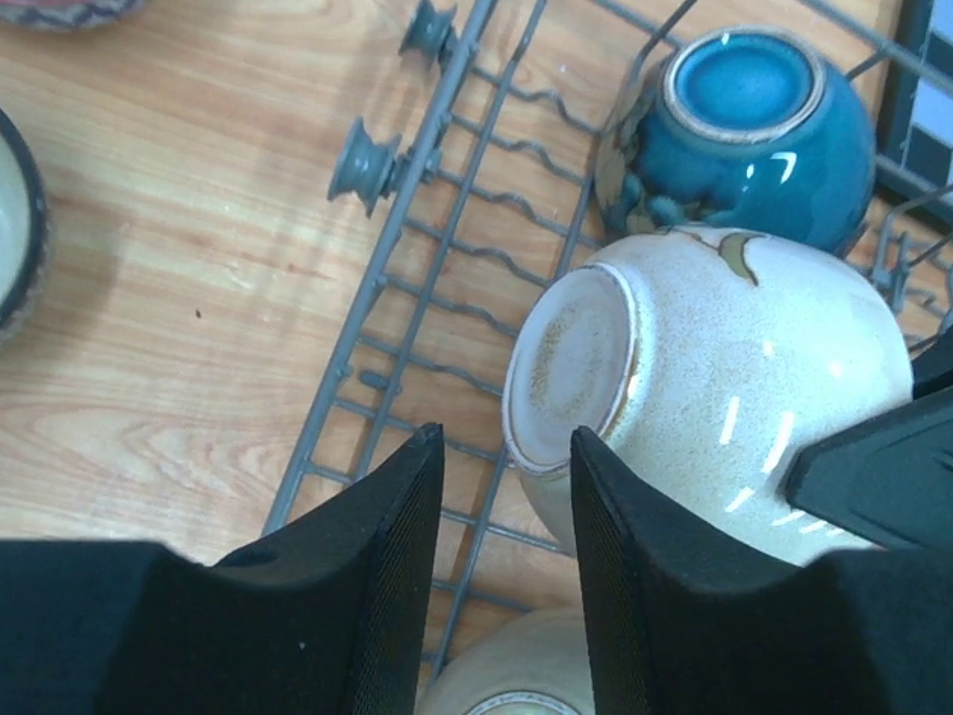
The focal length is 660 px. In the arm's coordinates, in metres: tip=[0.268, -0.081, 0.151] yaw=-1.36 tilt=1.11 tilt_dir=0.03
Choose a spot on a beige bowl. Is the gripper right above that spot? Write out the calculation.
Beige bowl: pixel (711, 344)
Spot straight below the gripper: (395, 463)
Gap right in the image: about 0.043 m
Gap up in the image: about 0.023 m
Image right, in the arm's axes = (cos(yaw), sin(yaw)) = (cos(-1.36), sin(-1.36)) = (0.209, -0.978)
Image up, in the arm's axes = (-sin(yaw), cos(yaw)) = (0.978, 0.209)
Move = gap right * image right + gap up * image up = 0.043 * (0.209, -0.978) + 0.023 * (0.978, 0.209) = (0.031, -0.037) m
Target = tip + move = (0.268, -0.081) + (0.031, -0.037) = (0.299, -0.118) m
Distance to move = sqrt(0.031^2 + (-0.037)^2) = 0.048 m
Lined up (within 0.02 m)? 0.048 >= 0.02, so no
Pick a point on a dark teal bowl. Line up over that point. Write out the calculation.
Dark teal bowl: pixel (738, 135)
Spot straight below the gripper: (395, 463)
Gap right in the image: about 0.102 m
Gap up in the image: about 0.120 m
Image right, in the arm's axes = (cos(yaw), sin(yaw)) = (cos(-1.36), sin(-1.36)) = (0.209, -0.978)
Image up, in the arm's axes = (-sin(yaw), cos(yaw)) = (0.978, 0.209)
Move = gap right * image right + gap up * image up = 0.102 * (0.209, -0.978) + 0.120 * (0.978, 0.209) = (0.139, -0.075) m
Target = tip + move = (0.268, -0.081) + (0.139, -0.075) = (0.407, -0.156) m
Distance to move = sqrt(0.139^2 + (-0.075)^2) = 0.158 m
Lined up before the move (within 0.02 m)? 0.158 >= 0.02, so no
